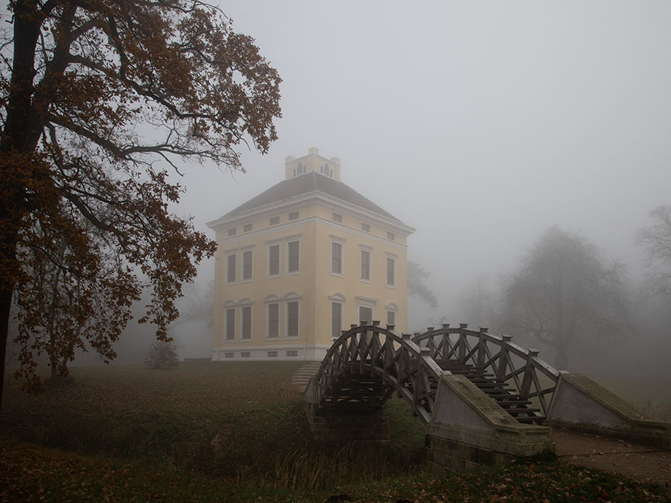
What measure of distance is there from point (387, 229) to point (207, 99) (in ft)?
79.7

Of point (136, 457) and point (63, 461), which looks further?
point (136, 457)

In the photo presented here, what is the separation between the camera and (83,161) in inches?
533

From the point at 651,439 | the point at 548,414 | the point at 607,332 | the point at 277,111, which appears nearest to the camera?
the point at 651,439

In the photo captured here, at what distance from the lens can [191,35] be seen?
48.0 feet

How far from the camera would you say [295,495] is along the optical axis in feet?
34.2

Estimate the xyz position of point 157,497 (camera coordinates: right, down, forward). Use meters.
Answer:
(-3.19, 4.41, 9.70)

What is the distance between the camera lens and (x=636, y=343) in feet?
147

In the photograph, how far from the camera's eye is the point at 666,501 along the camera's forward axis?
690 centimetres

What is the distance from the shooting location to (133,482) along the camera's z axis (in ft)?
34.0

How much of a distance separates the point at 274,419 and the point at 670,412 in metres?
17.3

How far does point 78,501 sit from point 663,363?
147 ft

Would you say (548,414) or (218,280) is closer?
(548,414)

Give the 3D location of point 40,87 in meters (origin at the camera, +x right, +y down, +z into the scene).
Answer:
(-6.13, -3.41, 11.31)

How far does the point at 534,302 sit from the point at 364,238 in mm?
15403

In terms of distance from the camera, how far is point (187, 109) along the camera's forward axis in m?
13.7

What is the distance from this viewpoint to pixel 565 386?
11658 millimetres

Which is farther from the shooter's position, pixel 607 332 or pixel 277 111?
pixel 607 332

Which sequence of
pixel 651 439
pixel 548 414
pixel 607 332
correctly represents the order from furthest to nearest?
pixel 607 332
pixel 548 414
pixel 651 439

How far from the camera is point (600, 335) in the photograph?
131ft

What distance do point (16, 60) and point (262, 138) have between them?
587 cm

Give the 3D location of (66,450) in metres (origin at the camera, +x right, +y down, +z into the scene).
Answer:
(-6.97, 5.17, 14.08)

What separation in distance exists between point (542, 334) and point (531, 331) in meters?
2.73
